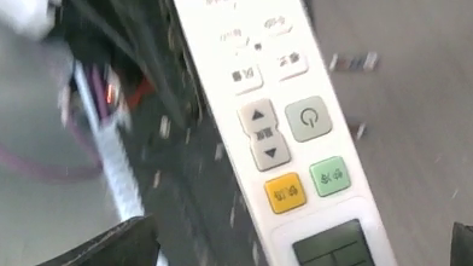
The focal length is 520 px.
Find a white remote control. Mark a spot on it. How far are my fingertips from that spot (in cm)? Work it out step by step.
Where the fingertips would meet: pixel (301, 232), depth ~ 14.9 cm
White remote control: pixel (253, 45), depth ~ 15.4 cm
Forward = object depth - fingertip depth = 15.4 - 14.9 = 0.5 cm
Right of the fingertips ~ -1.4 cm
Down from the fingertips ~ -5.5 cm
Distance = sqrt(forward**2 + right**2 + down**2) = sqrt(0.5**2 + (-1.4)**2 + (-5.5)**2) = 5.7 cm
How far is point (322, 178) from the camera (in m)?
0.15
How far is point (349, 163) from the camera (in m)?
0.15
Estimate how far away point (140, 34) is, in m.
0.16
